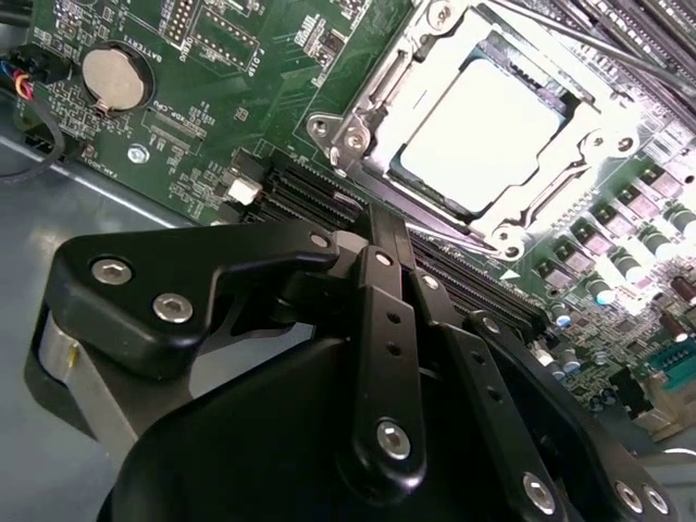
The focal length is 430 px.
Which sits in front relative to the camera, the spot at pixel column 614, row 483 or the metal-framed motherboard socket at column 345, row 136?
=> spot at pixel column 614, row 483
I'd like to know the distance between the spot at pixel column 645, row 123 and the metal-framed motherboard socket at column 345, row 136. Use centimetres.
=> 10.4
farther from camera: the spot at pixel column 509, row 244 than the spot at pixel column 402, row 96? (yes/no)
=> Yes
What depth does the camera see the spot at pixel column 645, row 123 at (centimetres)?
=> 14.8
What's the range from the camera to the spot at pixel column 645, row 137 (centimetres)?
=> 15.1
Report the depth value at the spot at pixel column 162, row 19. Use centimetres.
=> 13.6
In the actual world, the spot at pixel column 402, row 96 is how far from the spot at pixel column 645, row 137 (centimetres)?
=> 8.9
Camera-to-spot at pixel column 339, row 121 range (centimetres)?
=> 15.1
